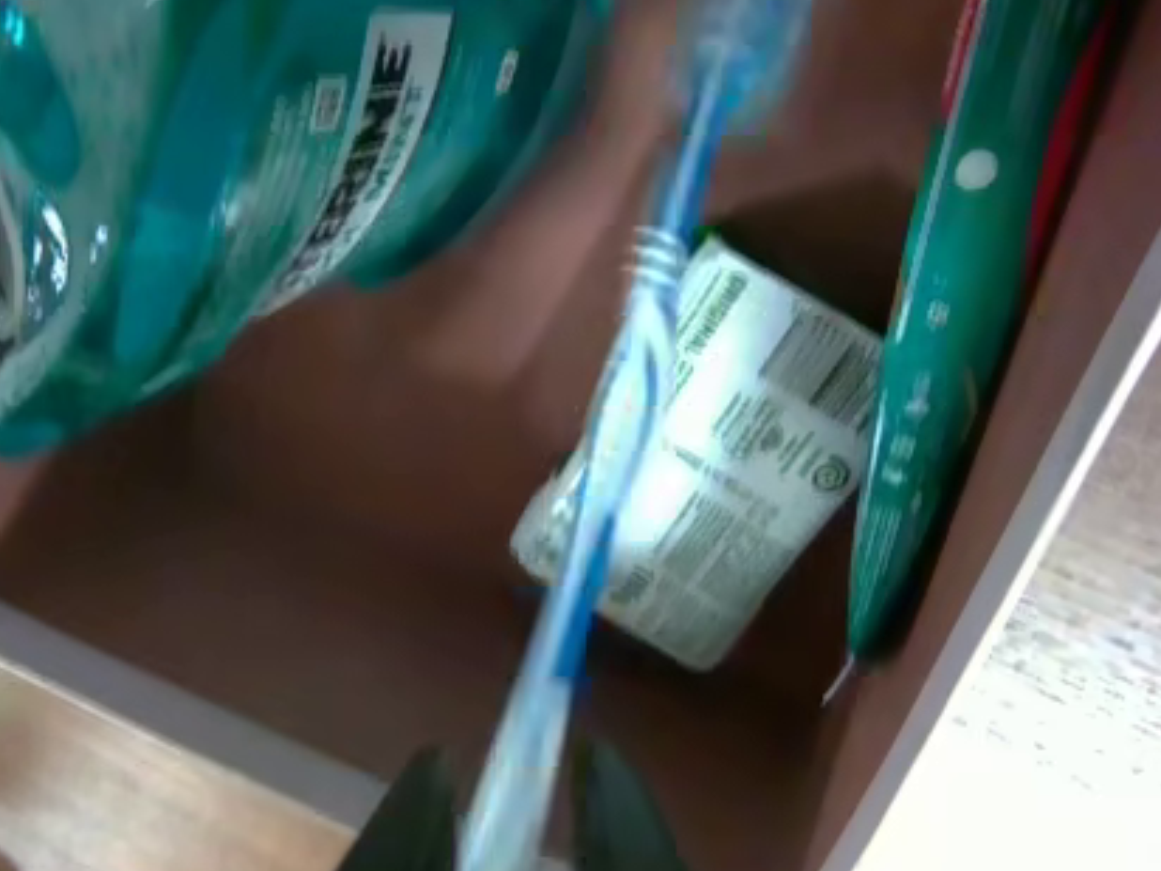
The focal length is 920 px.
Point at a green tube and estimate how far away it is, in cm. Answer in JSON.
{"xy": [956, 322], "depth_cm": 14.6}
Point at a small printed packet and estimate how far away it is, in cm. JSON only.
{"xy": [725, 477], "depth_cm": 18.8}
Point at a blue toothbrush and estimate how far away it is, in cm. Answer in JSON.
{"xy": [635, 350], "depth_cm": 18.5}
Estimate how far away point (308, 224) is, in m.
0.121
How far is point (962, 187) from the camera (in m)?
0.144
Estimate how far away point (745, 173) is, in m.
0.188
